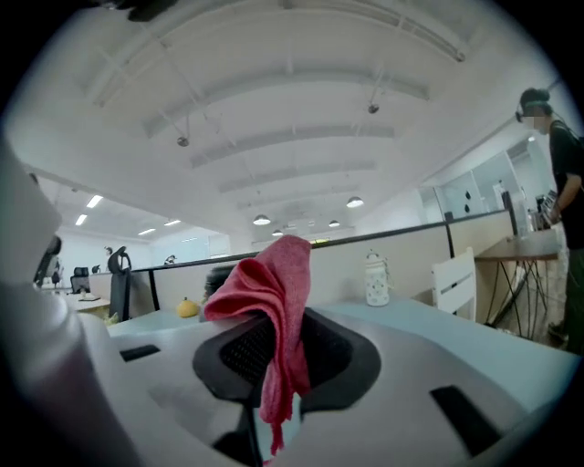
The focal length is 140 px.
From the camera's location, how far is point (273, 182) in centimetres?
425.1

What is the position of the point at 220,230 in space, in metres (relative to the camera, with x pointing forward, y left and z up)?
(4.555, 2.503, 0.296)

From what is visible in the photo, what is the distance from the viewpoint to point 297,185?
15.269 feet

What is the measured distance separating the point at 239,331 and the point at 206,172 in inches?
172.26

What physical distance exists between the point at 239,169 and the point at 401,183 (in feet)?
15.33

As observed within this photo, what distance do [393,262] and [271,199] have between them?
5.05 m

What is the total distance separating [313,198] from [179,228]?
5.71 m

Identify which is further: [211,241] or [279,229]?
[279,229]

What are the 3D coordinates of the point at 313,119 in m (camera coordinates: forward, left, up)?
(2.432, -0.489, 2.594)

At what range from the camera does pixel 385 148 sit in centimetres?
322.1

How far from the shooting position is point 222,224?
15.008 feet

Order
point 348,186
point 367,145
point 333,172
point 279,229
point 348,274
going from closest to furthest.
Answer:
point 348,274 < point 367,145 < point 333,172 < point 348,186 < point 279,229

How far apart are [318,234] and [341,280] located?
20.085 ft

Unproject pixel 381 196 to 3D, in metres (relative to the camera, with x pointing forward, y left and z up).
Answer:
(4.177, -3.167, 1.470)

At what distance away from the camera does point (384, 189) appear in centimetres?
394.3

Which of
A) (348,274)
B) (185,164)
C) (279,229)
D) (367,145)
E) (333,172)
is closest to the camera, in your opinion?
(348,274)

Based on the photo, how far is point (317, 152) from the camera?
339.0cm

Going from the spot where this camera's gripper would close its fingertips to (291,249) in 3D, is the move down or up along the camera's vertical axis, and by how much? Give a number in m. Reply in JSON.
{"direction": "up", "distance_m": 0.044}

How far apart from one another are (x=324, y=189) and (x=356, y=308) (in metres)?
5.24

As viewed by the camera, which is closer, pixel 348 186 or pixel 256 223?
pixel 256 223

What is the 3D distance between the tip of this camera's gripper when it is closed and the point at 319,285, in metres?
0.48

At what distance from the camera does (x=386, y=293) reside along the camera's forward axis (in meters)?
0.40

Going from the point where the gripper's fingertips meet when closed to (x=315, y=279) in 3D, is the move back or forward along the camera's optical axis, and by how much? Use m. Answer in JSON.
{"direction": "forward", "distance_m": 0.449}

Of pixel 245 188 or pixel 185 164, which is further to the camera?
pixel 245 188

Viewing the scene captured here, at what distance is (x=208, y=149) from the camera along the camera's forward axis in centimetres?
259.4

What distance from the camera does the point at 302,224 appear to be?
6542 mm

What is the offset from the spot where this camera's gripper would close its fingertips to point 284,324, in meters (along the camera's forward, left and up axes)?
(-0.021, -0.002, -0.006)
